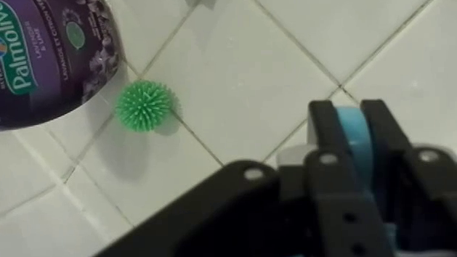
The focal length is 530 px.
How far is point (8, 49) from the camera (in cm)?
32.1
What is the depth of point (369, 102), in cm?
16.4
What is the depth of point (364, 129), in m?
0.15
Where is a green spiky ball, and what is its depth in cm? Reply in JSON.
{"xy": [147, 99], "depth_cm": 38.2}
